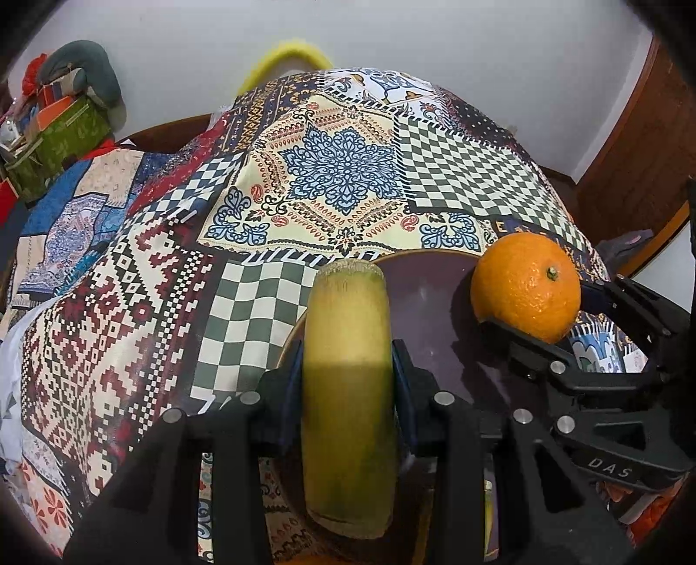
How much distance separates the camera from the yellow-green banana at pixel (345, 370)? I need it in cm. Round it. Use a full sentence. Relative to the camera, the yellow-green banana at pixel (345, 370) sits at a depth of 9 centimeters.
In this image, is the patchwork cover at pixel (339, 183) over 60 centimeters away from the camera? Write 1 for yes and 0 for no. 0
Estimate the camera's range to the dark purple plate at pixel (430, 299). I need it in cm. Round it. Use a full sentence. The camera is separated from the dark purple plate at pixel (430, 299) by 15 centimeters.
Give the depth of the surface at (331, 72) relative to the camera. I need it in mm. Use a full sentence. The depth of the surface at (331, 72) is 335 millimeters.
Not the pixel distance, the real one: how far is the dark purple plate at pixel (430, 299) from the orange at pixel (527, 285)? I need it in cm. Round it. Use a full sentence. The dark purple plate at pixel (430, 299) and the orange at pixel (527, 285) are 6 centimeters apart.
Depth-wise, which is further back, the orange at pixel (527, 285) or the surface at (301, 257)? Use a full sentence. When the orange at pixel (527, 285) and the surface at (301, 257) are compared by camera distance, the farther is the surface at (301, 257).
